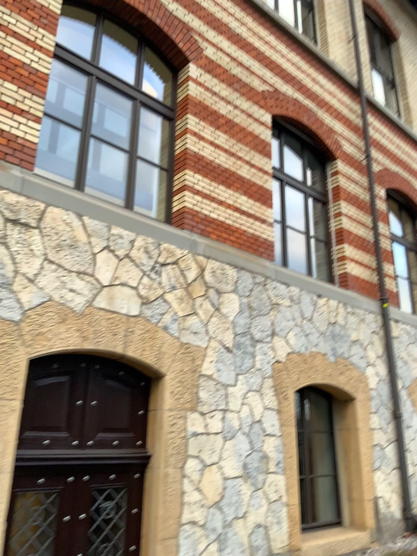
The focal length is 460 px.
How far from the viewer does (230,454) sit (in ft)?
15.4

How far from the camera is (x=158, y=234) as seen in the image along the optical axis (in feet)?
15.8

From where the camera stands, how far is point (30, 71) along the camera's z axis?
4.35 m

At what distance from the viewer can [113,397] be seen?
4293 millimetres

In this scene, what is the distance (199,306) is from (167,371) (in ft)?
2.69

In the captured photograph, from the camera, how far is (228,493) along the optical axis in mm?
4559

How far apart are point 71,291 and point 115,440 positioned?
1428mm

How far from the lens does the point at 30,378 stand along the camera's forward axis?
3.78 metres

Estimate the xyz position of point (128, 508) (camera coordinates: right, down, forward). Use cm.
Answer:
(-71, 211, 412)

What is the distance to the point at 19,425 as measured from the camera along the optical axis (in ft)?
11.8

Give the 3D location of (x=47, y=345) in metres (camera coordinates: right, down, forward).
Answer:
(-1.28, 0.59, 3.71)

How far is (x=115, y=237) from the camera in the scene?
4402 millimetres

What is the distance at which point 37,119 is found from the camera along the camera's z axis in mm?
4301

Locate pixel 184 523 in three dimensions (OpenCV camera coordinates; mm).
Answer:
(-207, 2255, 4145)

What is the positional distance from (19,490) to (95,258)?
1.97 meters

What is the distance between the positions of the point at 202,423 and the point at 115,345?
3.98 feet

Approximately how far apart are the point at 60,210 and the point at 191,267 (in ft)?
4.94
